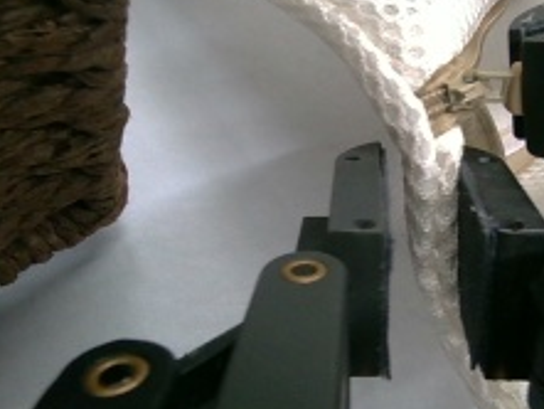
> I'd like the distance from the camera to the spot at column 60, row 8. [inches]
2.5 inches
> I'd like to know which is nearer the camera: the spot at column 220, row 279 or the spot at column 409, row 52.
The spot at column 409, row 52
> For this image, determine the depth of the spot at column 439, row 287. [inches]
3.4 inches
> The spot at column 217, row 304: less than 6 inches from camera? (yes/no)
Yes
